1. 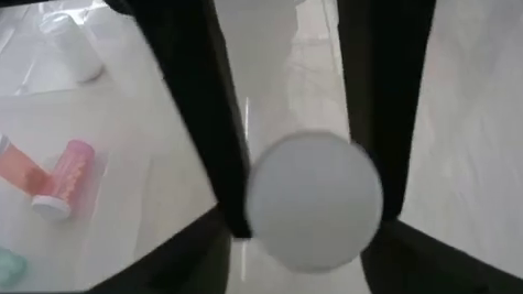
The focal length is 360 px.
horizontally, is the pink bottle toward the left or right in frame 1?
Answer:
left
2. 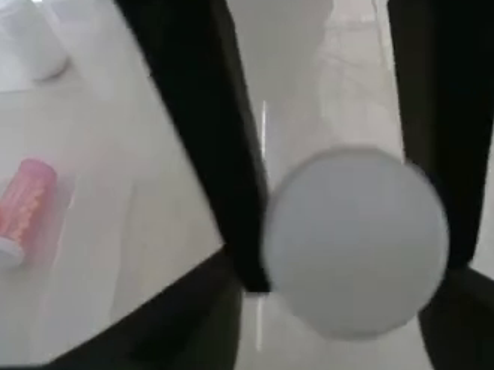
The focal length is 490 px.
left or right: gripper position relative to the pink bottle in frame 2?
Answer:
right
